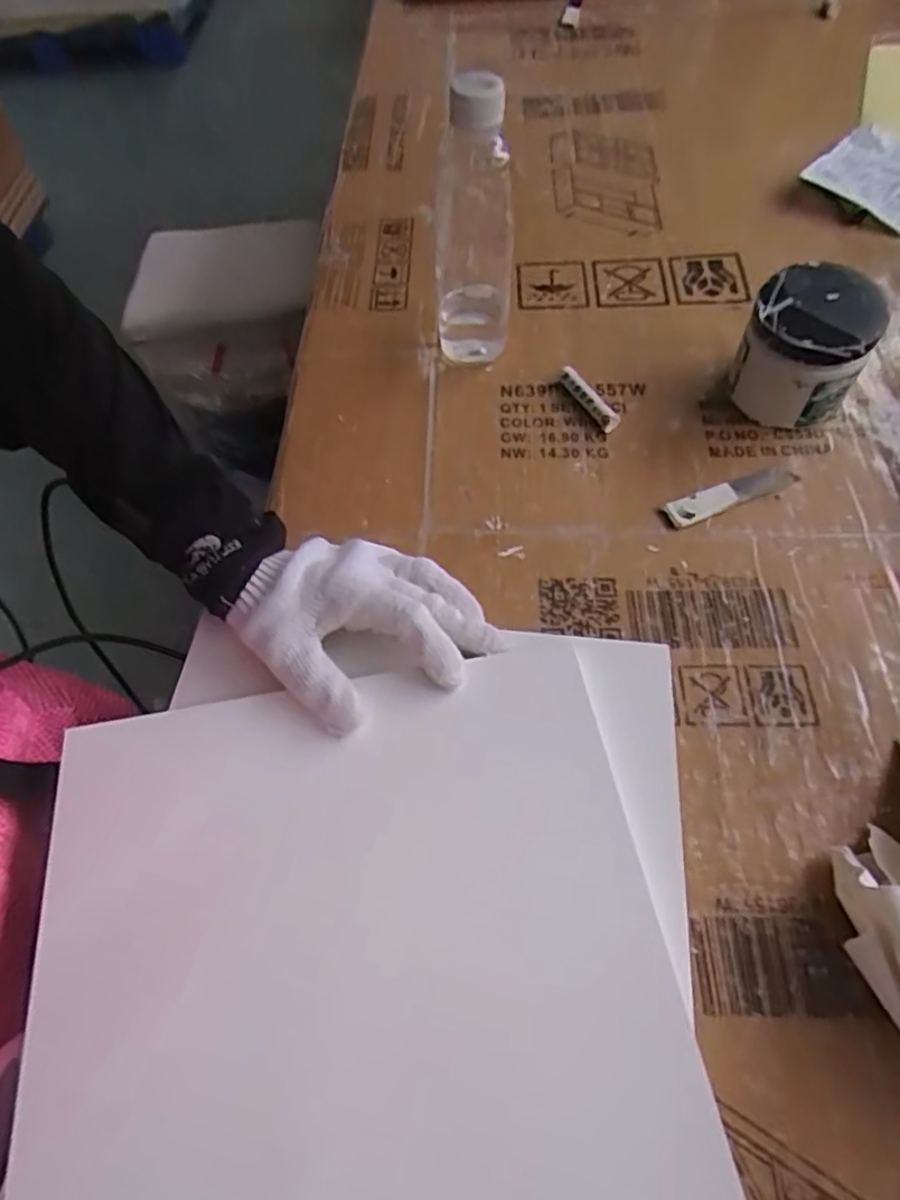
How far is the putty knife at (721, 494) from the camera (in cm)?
46.0
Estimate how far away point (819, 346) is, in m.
0.436
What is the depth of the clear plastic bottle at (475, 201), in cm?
46.5
